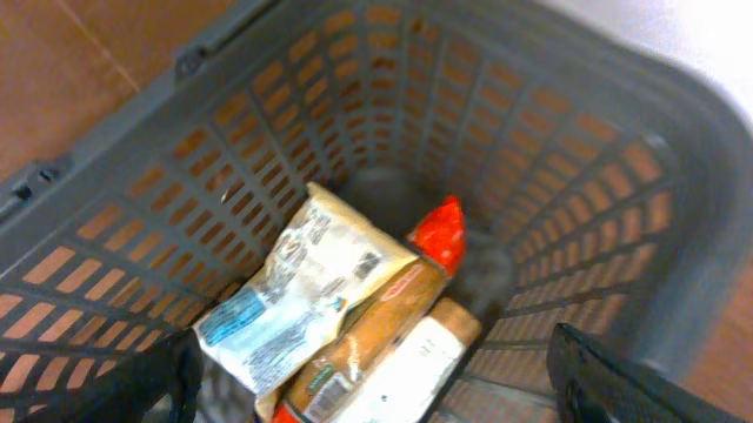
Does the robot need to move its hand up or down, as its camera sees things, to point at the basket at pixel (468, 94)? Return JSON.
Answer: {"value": "up"}
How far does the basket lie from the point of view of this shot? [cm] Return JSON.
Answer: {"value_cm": 30}
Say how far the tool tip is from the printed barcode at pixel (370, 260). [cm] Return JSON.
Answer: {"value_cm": 26}
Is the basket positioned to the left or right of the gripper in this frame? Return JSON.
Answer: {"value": "right"}
